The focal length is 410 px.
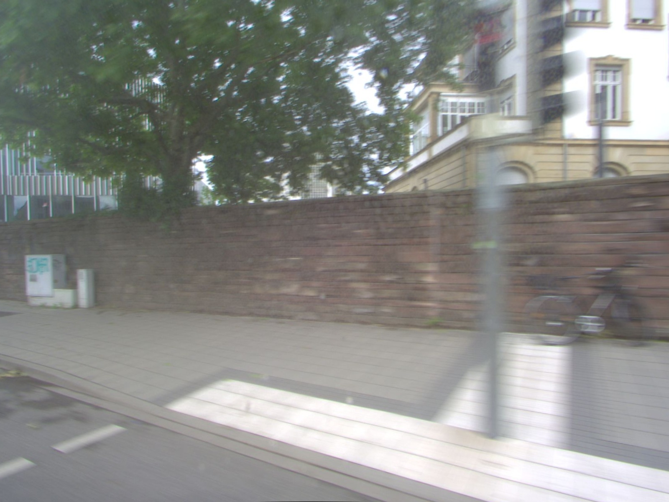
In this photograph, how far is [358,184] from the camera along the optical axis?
13.9m

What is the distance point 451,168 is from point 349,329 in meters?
15.7

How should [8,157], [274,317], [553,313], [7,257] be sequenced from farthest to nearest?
[8,157] > [7,257] > [274,317] > [553,313]

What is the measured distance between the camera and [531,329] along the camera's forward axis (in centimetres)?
581

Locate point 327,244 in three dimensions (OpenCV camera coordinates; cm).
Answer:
(-15, -12, 787)

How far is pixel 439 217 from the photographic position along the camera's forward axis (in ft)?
23.2

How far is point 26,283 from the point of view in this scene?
1161 cm

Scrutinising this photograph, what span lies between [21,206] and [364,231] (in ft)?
177

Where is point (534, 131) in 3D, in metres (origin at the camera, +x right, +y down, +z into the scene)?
(1.48, -0.85, 3.15)

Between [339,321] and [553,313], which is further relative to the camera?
[339,321]

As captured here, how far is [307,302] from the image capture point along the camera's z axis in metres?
8.03

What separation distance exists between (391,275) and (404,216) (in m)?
1.04

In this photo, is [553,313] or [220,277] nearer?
[553,313]

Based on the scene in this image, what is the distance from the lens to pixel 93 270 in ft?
33.9

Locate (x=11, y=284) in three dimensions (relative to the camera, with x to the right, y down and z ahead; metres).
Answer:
(-9.91, 0.99, 11.97)

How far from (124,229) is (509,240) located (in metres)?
9.35

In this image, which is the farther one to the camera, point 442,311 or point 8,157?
point 8,157

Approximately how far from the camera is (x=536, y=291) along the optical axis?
6.54 metres

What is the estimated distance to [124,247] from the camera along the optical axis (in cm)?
995

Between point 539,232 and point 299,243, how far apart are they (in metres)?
4.14

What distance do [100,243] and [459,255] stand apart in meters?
8.85

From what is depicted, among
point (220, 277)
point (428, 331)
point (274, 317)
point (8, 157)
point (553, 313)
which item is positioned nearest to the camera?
point (553, 313)

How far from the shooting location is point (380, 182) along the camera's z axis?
628 inches
